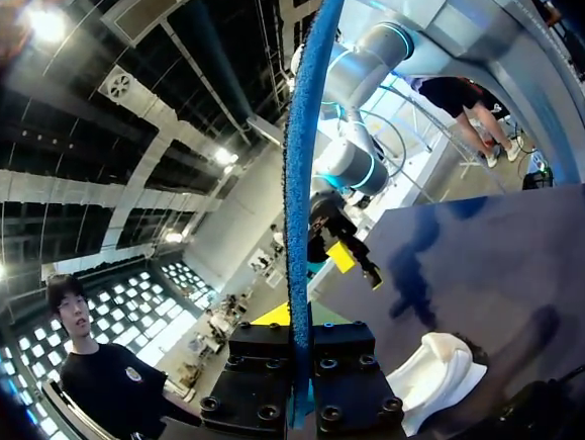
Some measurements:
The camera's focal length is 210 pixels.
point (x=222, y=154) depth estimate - 7.47 metres
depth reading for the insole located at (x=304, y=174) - 0.06 metres
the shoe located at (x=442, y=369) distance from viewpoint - 0.16 metres
